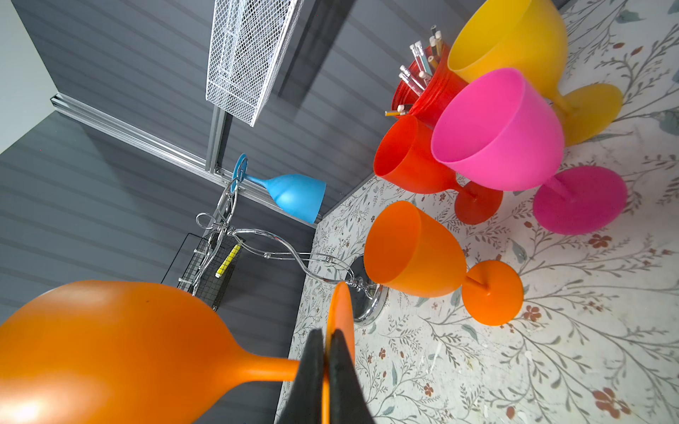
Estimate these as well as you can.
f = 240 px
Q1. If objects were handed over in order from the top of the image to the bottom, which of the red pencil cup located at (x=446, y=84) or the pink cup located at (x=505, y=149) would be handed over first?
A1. the red pencil cup

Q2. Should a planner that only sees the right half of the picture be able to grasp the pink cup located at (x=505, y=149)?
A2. yes

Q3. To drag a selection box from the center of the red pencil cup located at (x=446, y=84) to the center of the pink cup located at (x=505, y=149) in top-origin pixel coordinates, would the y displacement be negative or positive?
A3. positive

